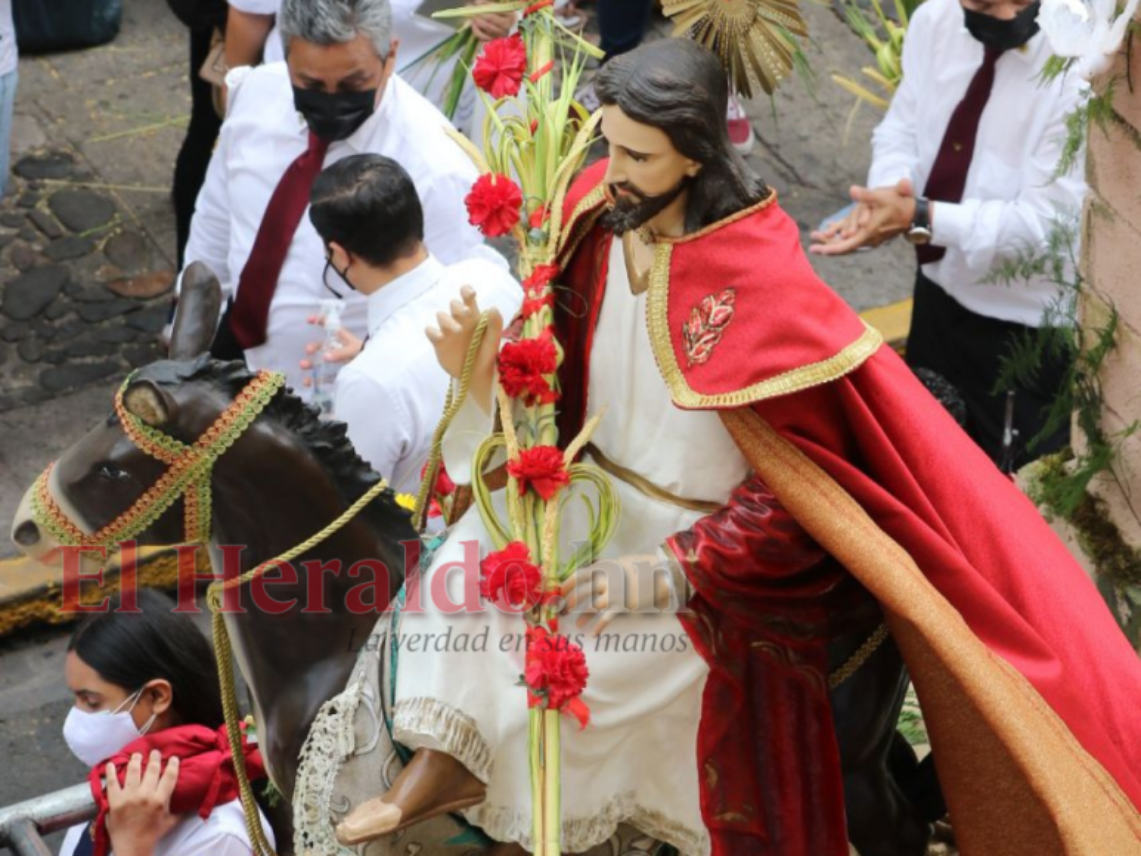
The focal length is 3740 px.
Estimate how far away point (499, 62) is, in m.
8.117
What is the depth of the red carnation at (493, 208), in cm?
802.3
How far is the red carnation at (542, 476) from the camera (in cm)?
767.6
